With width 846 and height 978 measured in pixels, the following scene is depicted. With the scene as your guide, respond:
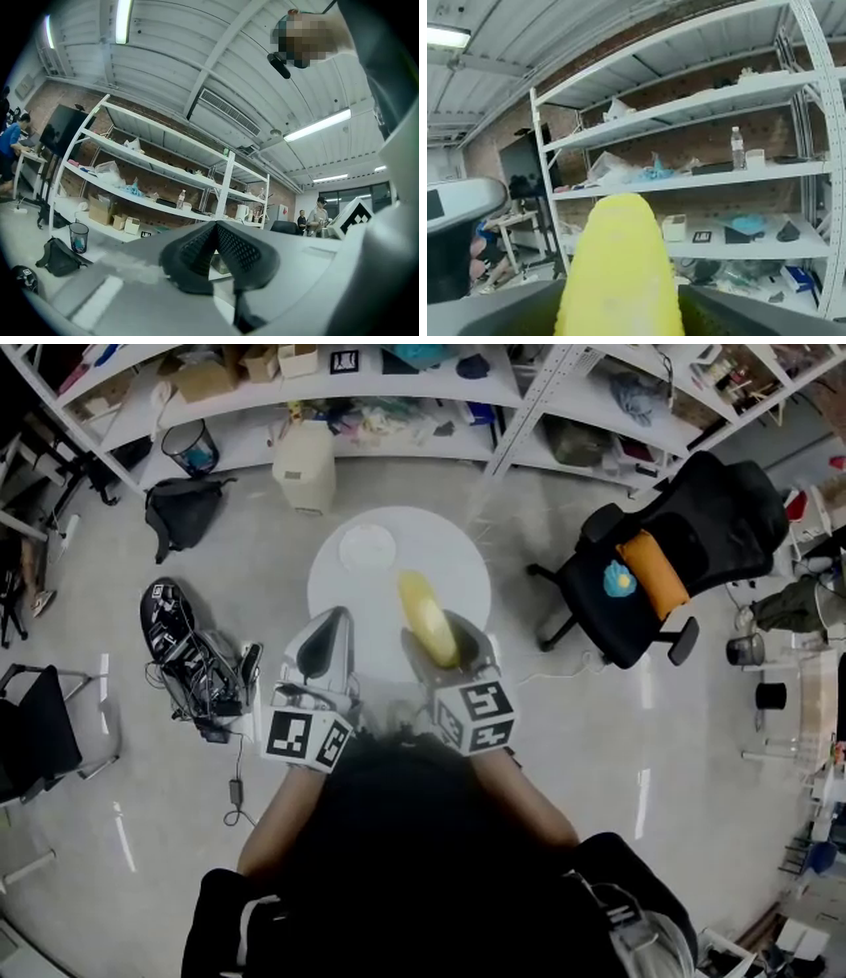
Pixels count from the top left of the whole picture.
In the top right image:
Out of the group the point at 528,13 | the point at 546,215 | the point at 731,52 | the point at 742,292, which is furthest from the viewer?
the point at 546,215

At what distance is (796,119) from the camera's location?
1169mm

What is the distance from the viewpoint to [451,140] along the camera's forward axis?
404.1 centimetres

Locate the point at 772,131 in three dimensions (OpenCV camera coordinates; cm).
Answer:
(98.1, -27.6, 130.1)

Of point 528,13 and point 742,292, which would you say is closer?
point 742,292

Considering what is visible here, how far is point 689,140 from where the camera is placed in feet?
5.302

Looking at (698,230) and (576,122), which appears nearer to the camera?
(698,230)

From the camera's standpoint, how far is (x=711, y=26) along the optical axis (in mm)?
959

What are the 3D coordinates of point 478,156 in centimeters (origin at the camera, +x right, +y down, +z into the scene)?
(-361.9, -32.9, 381.1)

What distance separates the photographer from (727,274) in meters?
1.195

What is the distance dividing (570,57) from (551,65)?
10.24 inches

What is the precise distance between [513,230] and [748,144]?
382.3 cm

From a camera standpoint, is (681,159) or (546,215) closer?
(681,159)

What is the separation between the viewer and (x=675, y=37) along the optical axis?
3.480 ft

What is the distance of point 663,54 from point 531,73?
197.6 cm

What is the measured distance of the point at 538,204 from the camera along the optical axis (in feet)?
7.549

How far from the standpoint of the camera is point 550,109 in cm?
237.4

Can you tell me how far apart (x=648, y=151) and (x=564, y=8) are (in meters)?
1.685

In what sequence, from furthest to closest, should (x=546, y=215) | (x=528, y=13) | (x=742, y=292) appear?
(x=546, y=215) → (x=528, y=13) → (x=742, y=292)

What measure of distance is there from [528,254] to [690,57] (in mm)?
3394

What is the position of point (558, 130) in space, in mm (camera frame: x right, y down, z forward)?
(-949, -474, 2331)

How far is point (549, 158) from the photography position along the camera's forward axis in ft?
5.759

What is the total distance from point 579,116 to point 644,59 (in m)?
1.040
